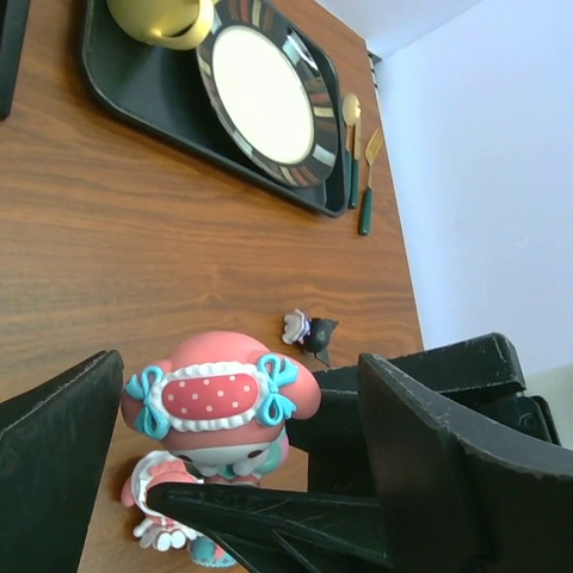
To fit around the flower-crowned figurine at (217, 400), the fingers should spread 3.9 centimeters.
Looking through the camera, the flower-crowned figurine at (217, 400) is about 12.1 centimeters away.
